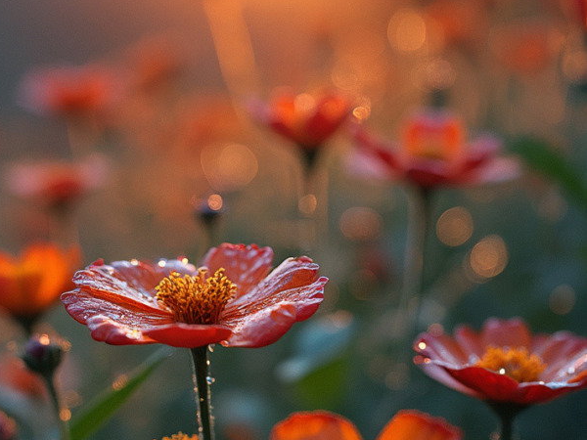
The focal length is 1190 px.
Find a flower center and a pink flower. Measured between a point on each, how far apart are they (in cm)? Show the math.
Flower center: at (196, 296), depth ≈ 28.1 cm
Pink flower: at (197, 298), depth ≈ 28.0 cm
Gap across the image ≈ 0.1 cm
Depth gap = 28.1 − 28.0 = 0.1 cm
Distance = √(gap across the image² + depth gap²) = √(0.1² + 0.1²) = 0.1 cm
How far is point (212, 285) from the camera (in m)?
0.283
